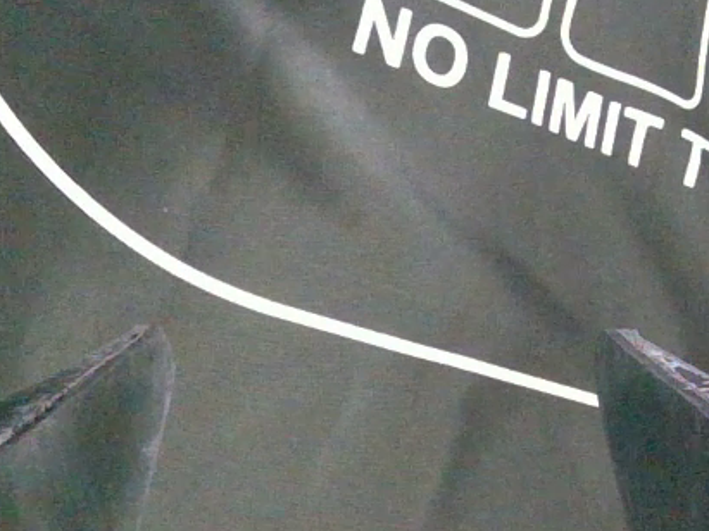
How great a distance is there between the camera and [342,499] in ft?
0.777

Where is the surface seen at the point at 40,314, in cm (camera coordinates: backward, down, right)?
(-21.1, 1.4, -8.8)

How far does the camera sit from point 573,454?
26.8 cm

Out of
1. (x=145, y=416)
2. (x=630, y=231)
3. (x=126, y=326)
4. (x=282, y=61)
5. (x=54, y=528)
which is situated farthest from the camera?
(x=630, y=231)

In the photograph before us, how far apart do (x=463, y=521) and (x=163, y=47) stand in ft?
0.598

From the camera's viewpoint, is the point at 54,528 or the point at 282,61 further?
the point at 282,61

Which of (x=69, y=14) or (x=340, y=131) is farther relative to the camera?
(x=340, y=131)

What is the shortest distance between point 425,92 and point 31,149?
0.128 meters

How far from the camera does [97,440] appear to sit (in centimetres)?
11.7

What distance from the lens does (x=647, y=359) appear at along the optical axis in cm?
12.1

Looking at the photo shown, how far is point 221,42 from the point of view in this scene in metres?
0.235

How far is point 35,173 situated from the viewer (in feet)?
0.699

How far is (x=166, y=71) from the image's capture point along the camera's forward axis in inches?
8.98

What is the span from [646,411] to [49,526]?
90mm

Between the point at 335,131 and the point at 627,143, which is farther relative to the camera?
the point at 627,143

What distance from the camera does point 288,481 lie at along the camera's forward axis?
9.12 inches

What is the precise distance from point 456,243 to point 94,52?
13.1 centimetres

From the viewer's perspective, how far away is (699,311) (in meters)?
0.294

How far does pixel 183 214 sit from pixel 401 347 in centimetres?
8.2

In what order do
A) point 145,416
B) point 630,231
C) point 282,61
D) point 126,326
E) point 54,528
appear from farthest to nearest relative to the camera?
point 630,231 → point 282,61 → point 126,326 → point 145,416 → point 54,528

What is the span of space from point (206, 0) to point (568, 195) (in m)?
0.146

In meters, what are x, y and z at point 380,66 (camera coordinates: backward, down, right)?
(-0.253, -0.068, 0.009)

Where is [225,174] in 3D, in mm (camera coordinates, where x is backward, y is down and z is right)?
(-232, -28, -40)
